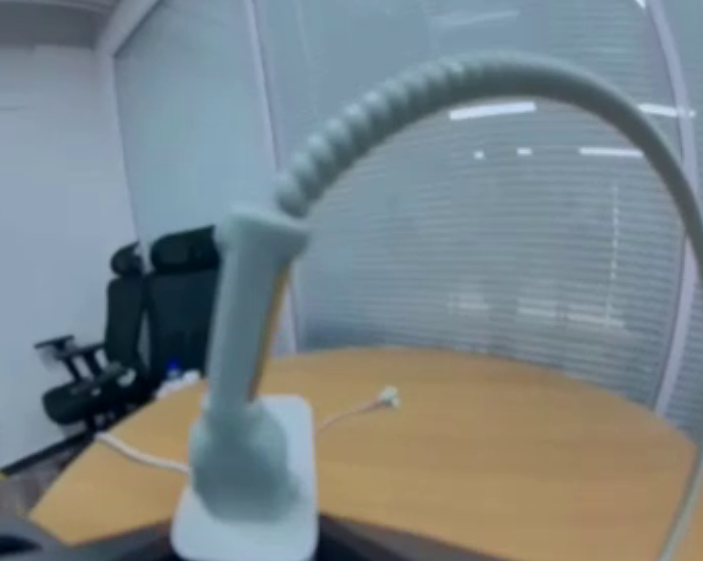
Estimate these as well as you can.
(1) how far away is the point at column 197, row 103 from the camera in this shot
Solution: The point at column 197, row 103 has a depth from the camera of 1159 mm.
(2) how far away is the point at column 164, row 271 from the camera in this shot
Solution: The point at column 164, row 271 has a depth from the camera of 1172 mm.
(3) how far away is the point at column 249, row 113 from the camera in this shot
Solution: The point at column 249, row 113 has a depth from the camera of 1047 mm.
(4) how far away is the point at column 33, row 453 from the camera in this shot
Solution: The point at column 33, row 453 has a depth from the camera of 965 mm.
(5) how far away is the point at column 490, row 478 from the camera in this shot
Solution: The point at column 490, row 478 has a depth from the camera of 323 mm.
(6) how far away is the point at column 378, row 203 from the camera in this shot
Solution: The point at column 378, row 203 has a depth from the camera of 882 mm.
